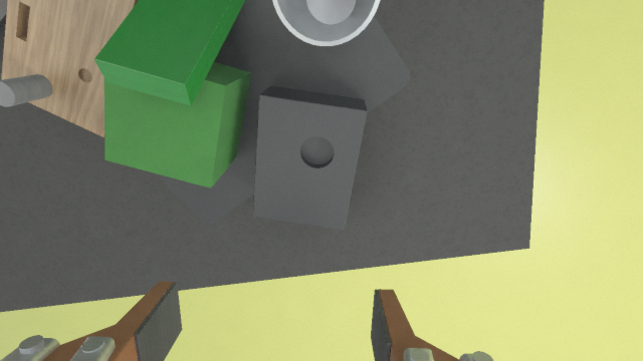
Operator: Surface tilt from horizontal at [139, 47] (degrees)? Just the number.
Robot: 53
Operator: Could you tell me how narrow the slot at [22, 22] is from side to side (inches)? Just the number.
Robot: 0.4
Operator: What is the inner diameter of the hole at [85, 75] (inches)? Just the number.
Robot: 0.5
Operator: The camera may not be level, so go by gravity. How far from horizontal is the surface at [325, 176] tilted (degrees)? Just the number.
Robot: 0
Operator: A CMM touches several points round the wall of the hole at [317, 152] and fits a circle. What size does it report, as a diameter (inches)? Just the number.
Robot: 1.2
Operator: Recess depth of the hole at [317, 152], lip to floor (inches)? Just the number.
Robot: 0.4
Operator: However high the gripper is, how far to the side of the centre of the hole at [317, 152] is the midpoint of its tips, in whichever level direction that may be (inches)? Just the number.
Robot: 0.8
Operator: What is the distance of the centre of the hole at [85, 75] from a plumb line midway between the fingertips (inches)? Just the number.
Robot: 8.4
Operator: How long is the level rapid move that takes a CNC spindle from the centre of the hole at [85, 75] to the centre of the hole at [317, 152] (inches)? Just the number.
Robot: 8.5
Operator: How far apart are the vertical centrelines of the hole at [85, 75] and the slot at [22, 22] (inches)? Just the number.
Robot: 2.4
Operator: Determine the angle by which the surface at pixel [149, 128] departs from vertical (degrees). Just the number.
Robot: 90
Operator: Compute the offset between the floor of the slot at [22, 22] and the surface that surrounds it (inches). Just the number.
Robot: 0.4
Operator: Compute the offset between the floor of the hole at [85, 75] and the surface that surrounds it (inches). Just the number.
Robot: 0.2
